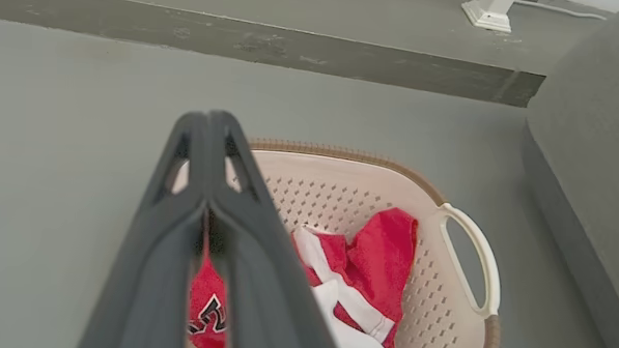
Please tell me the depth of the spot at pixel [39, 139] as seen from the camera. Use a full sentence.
From the viewpoint of this photo, the spot at pixel [39, 139] is 58.6cm away.
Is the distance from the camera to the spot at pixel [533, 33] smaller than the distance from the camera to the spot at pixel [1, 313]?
No
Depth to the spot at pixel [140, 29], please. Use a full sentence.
The image puts the spot at pixel [140, 29] at a depth of 74.3cm.
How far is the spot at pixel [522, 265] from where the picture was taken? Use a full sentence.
The distance from the camera to the spot at pixel [522, 265] is 71.9cm.
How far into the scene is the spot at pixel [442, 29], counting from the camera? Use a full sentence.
From the viewpoint of this photo, the spot at pixel [442, 29] is 92.8cm away.
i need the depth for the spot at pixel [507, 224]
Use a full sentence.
From the viewpoint of this photo, the spot at pixel [507, 224] is 76.2cm away.
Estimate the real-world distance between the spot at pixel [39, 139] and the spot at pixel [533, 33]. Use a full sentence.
Between the spot at pixel [39, 139] and the spot at pixel [533, 33], the distance is 89.4cm.
